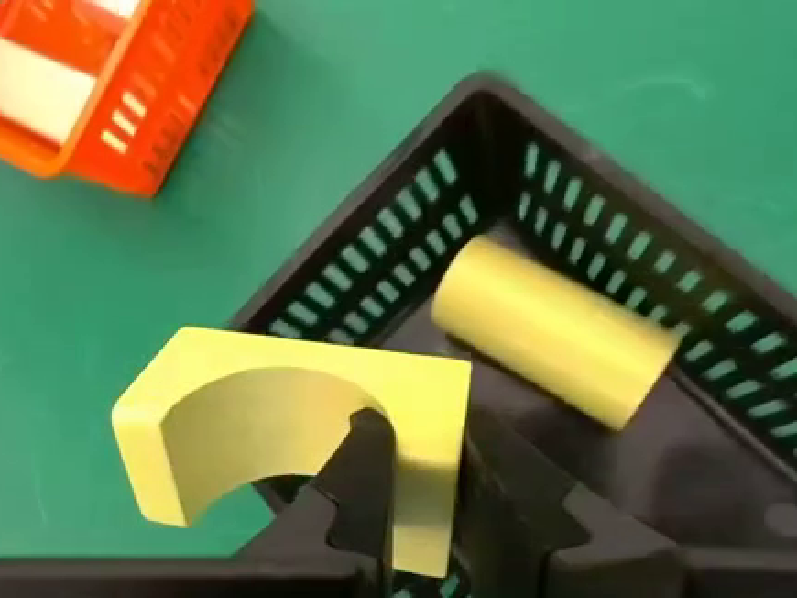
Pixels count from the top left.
If the yellow-green arch block at (x=290, y=441) tows the yellow-green cylinder at (x=556, y=342) behind it, which way is the pair heading in the image, left or right?
[a] right [b] left

b

If a pointer landed on the yellow-green cylinder at (x=556, y=342) when it was meant for the yellow-green arch block at (x=290, y=441), which direction would correct it, right or left?
[a] left [b] right

a

If you pan a magnifier upward starting at the photo's bottom edge, which of the yellow-green cylinder at (x=556, y=342) or the yellow-green arch block at (x=290, y=441) does it pass over first?
[a] the yellow-green arch block [b] the yellow-green cylinder

a

